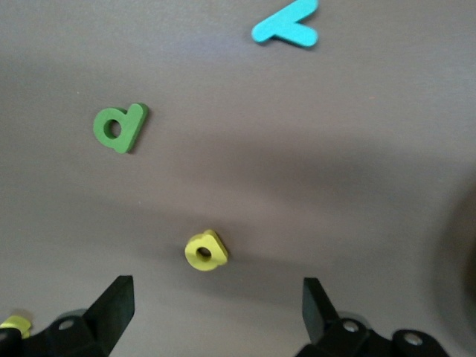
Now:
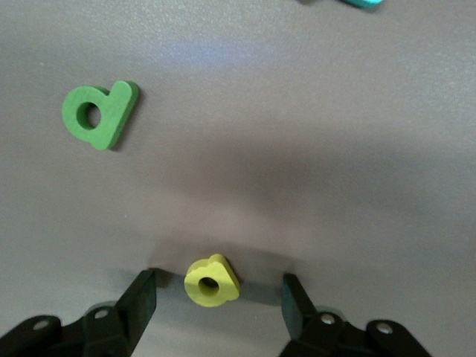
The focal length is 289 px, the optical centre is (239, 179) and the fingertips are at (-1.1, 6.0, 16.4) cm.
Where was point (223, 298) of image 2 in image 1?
[215, 263]
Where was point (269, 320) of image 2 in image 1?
[252, 281]
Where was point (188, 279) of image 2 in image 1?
[188, 249]
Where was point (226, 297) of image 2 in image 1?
[217, 262]
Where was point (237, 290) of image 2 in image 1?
[226, 257]
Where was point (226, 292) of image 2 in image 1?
[217, 259]
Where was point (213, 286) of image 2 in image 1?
[207, 254]
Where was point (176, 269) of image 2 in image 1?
[178, 240]
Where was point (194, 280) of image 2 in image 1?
[192, 249]
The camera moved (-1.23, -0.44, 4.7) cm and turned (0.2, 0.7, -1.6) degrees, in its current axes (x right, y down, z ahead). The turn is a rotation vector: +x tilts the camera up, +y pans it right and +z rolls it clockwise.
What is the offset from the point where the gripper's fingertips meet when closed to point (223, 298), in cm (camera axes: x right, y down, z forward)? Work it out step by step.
Match in image 1: (215, 263)
Lens distortion: small
With the camera's turn undone = (215, 263) rotated by (-0.2, -0.7, 1.6) degrees = (209, 263)
Disparity in y = 263 − 298 = -35 px
Pixels from centre = 263 − 179 = 84 px
Depth = (focal length × move down − pixels from centre × move ahead) / disparity = (289 × (-0.44) − 84 × 4.7) / (-35) = (-127.16 − 394.8) / (-35) = -521.96 / (-35) = 14.9 cm
Right of the camera = (x − centre x) × depth / focal length = (223 − 239) × 14.9 / 289 = -0.8 cm
Down from the camera = (y − centre y) × depth / focal length = (298 − 179) × 14.9 / 289 = 6.1 cm
From the fingertips = (right, down, depth) − fingertips = (-0.8, 6.1, 14.9) − (-1.1, 6.0, 16.4) = (0.3, 0.1, -1.5) cm
If I closed now, would that point be between the fingertips? yes
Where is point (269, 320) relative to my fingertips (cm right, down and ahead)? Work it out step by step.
Match in image 1: (252, 281)
Lens distortion: small
With the camera's turn undone = (252, 281) rotated by (-0.2, -0.7, 1.6) degrees = (246, 282)
Disparity in y = 282 − 320 = -38 px
Pixels from centre = 282 − 179 = 103 px
Depth = (focal length × move down − pixels from centre × move ahead) / disparity = (289 × (-0.44) − 103 × 4.7) / (-38) = (-127.16 − 484.1) / (-38) = -611.26 / (-38) = 16.1 cm
Right of the camera = (x − centre x) × depth / focal length = (269 − 239) × 16.1 / 289 = 1.7 cm
Down from the camera = (y − centre y) × depth / focal length = (320 − 179) × 16.1 / 289 = 7.9 cm
From the fingertips = (right, down, depth) − fingertips = (1.7, 7.9, 16.1) − (-1.1, 6.0, 16.4) = (2.8, 1.9, -0.3) cm
If I closed now, would that point be between the fingertips? no
